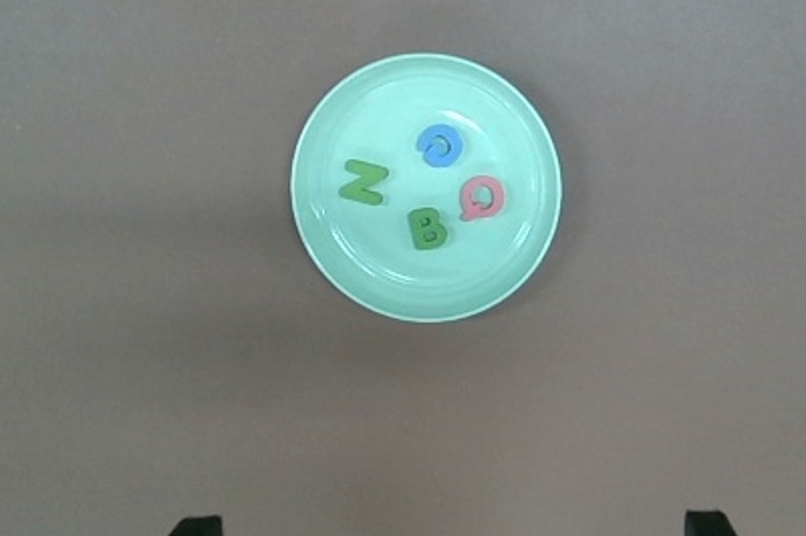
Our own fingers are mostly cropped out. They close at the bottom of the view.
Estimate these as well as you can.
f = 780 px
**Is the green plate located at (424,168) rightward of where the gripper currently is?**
No.

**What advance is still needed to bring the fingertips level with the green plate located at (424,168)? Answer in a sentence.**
Looking down the gripper's axis, the fingertips are behind the green plate located at (424,168) by 43.8 centimetres.

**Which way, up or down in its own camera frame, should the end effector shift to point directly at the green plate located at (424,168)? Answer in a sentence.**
Per the wrist feed, pointing the jaws at the green plate located at (424,168) needs a move up.

